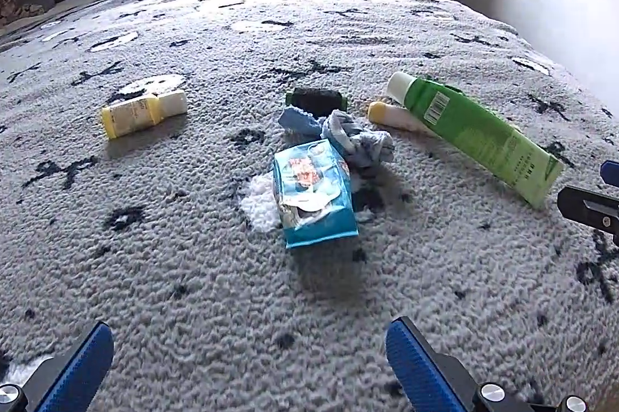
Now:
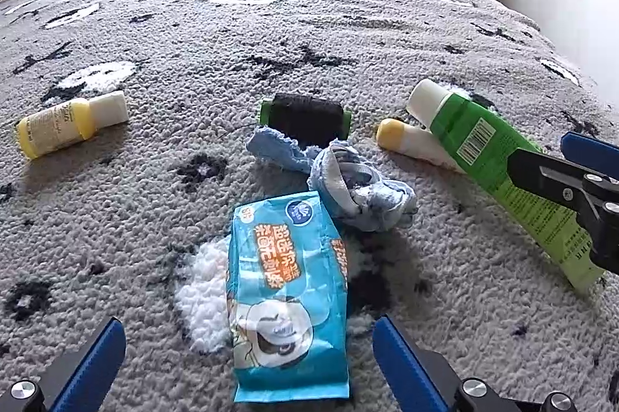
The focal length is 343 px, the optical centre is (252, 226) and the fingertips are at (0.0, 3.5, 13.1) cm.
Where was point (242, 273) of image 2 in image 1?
[284, 181]
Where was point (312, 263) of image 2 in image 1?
[327, 172]
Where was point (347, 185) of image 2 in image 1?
[346, 134]
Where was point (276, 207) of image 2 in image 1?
[302, 149]
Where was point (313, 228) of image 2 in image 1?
[326, 155]
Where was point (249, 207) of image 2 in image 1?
[284, 151]
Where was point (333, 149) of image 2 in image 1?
[336, 114]
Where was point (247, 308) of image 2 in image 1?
[289, 196]
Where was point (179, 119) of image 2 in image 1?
[225, 110]
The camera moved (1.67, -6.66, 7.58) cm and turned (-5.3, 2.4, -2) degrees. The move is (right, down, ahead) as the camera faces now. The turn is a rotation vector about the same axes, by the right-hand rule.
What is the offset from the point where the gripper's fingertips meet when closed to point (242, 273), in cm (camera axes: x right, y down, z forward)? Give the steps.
In image 1: (284, 181)
Lens distortion: small
With the camera's turn undone = (284, 181) rotated by (5.3, -2.4, 2) degrees = (272, 149)
Parallax in y = 149 − 273 = -124 px
Pixels from centre = 149 − 226 = -77 px
Depth = (focal length × move down − pixels from centre × move ahead) / parallax = (343 × (-6.66) − (-77) × 7.58) / (-124) = (-2284.38 − (-583.66)) / (-124) = -1700.72 / (-124) = 13.7 cm
Right of the camera = (x − centre x) × depth / focal length = (242 − 252) × 13.7 / 343 = -0.4 cm
Down from the camera = (y − centre y) × depth / focal length = (273 − 226) × 13.7 / 343 = 1.9 cm
From the fingertips = (right, down, depth) − fingertips = (-0.4, 1.9, 13.7) − (0.0, 3.5, 13.1) = (-0.4, -1.6, 0.6) cm
Between the fingers? maybe
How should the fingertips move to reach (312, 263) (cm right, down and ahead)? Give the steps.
In image 1: (327, 172)
Lens distortion: small
With the camera's turn undone = (327, 172) rotated by (5.3, -2.4, 2) degrees = (316, 142)
Parallax in y = 142 − 263 = -121 px
Pixels from centre = 142 − 226 = -84 px
Depth = (focal length × move down − pixels from centre × move ahead) / parallax = (343 × (-6.66) − (-84) × 7.58) / (-121) = (-2284.38 − (-636.72)) / (-121) = -1647.66 / (-121) = 13.6 cm
Right of the camera = (x − centre x) × depth / focal length = (312 − 252) × 13.6 / 343 = 2.4 cm
Down from the camera = (y − centre y) × depth / focal length = (263 − 226) × 13.6 / 343 = 1.5 cm
From the fingertips = (right, down, depth) − fingertips = (2.4, 1.5, 13.6) − (0.0, 3.5, 13.1) = (2.4, -2.0, 0.5) cm
Between the fingers? no
